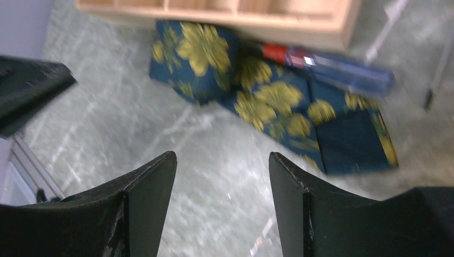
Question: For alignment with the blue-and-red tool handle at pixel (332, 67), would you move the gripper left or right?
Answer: right

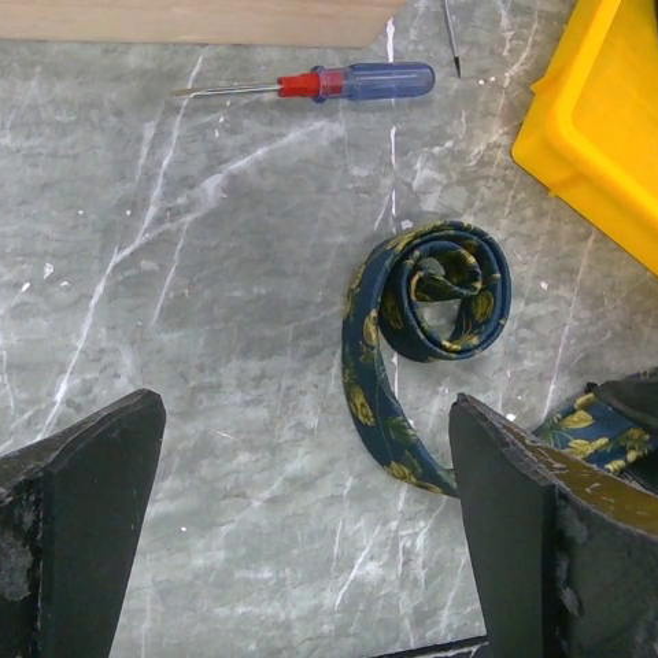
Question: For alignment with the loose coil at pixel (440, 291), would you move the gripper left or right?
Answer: right

